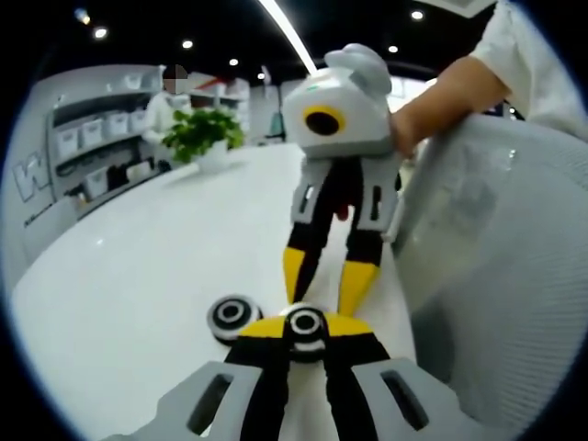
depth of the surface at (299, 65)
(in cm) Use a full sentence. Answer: Measured from the camera, the surface at (299, 65) is 366.0 centimeters away.
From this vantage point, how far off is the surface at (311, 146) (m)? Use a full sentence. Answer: The z-distance from the camera to the surface at (311, 146) is 0.144 meters.
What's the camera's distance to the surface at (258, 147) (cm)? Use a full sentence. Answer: The surface at (258, 147) sits 157.4 centimeters from the camera.
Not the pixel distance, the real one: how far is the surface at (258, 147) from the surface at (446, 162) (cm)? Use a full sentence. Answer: The direct distance between the surface at (258, 147) and the surface at (446, 162) works out to 160.5 centimeters.
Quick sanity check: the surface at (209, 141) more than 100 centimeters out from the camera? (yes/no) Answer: no
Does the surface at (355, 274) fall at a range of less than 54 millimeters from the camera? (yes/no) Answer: no
